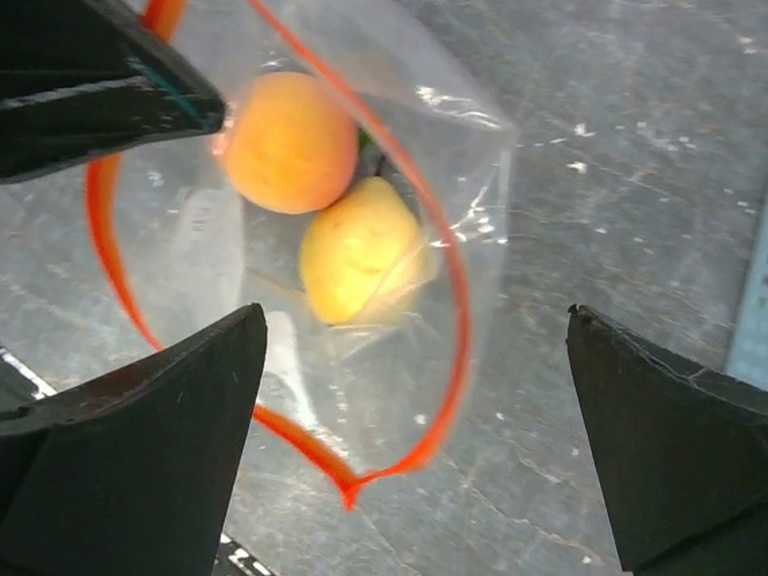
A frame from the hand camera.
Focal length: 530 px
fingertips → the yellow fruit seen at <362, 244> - 5.4 inches.
